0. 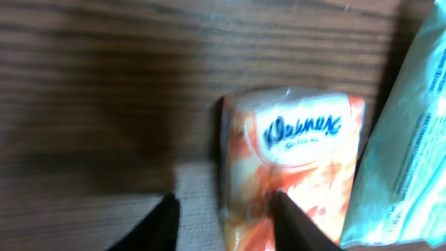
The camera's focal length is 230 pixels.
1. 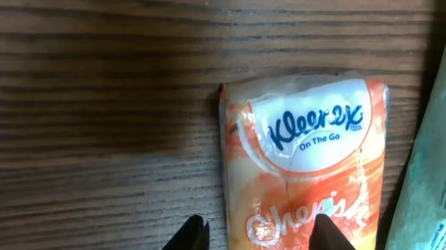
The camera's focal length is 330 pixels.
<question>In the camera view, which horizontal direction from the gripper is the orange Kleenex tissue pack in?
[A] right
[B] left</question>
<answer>[A]</answer>
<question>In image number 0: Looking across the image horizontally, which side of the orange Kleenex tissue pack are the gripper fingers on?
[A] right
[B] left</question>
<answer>[B]</answer>
